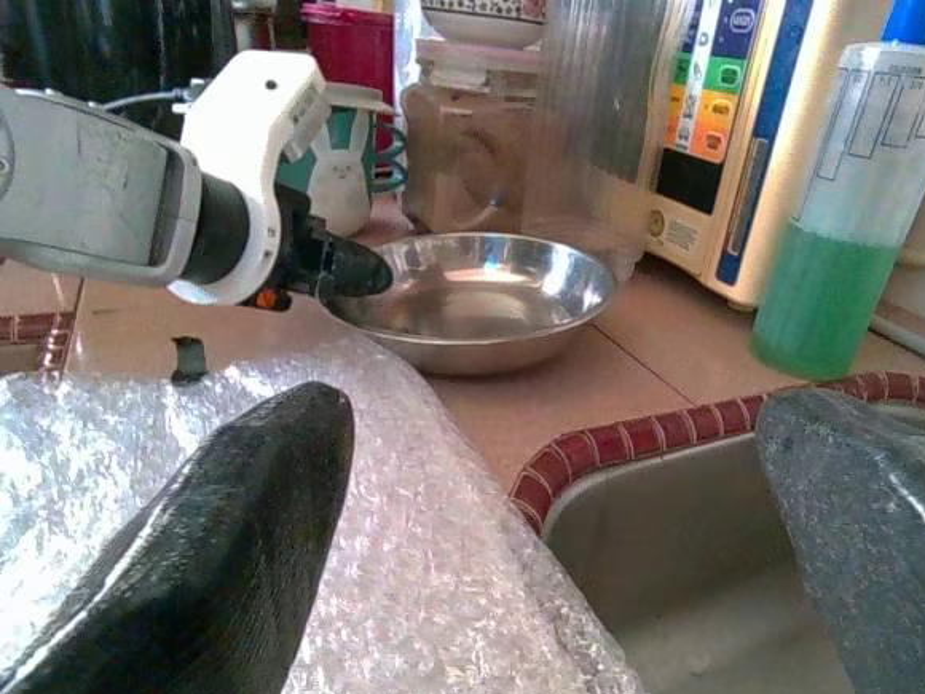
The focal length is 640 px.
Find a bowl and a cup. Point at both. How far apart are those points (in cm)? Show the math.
Bowl: at (476, 303), depth ~ 39.1 cm
Cup: at (342, 163), depth ~ 46.9 cm
Difference across the image ~ 15.1 cm
Depth difference = 46.9 - 39.1 = 7.8 cm
Distance = sqrt(difference across the image**2 + depth difference**2) = sqrt(15.1**2 + 7.8**2) = 17.0 cm
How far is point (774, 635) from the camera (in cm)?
39.3
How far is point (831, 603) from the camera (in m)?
0.081
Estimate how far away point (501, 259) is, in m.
0.408
